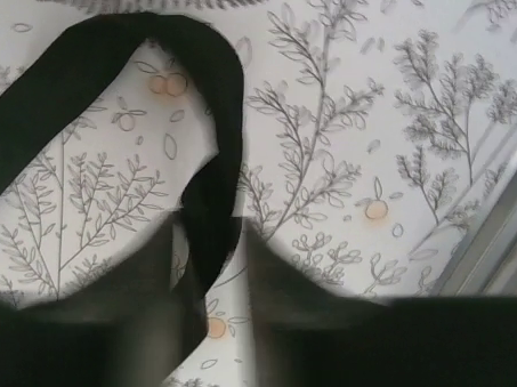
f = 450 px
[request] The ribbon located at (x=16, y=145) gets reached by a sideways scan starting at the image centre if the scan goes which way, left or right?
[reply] left
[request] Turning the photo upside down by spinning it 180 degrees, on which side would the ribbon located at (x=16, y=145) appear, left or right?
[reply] right
